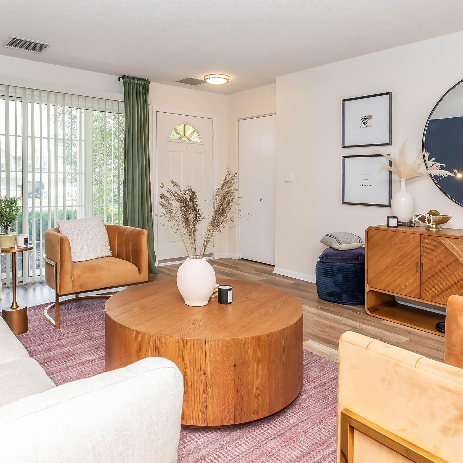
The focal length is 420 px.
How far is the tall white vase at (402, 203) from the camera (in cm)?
377.0
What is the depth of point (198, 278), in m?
2.322
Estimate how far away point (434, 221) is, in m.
3.445
